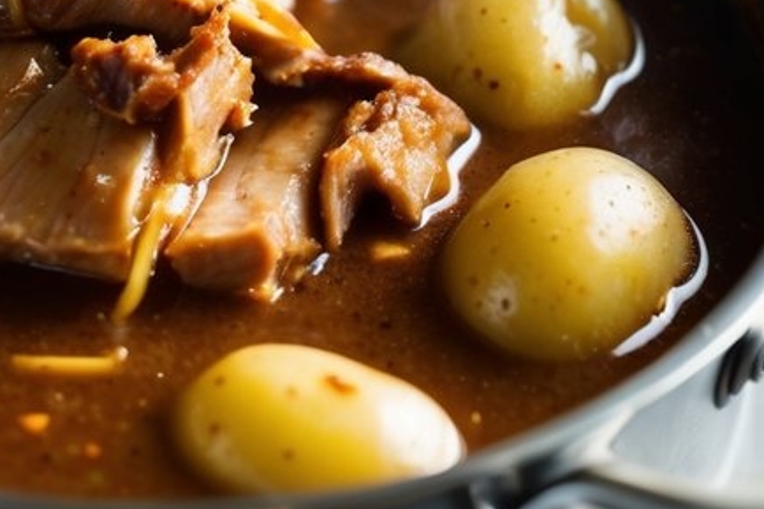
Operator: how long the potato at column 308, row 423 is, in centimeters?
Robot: 4.8 cm
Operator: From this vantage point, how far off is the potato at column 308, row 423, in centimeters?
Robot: 58.2 cm
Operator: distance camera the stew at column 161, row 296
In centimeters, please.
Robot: 62.6 cm
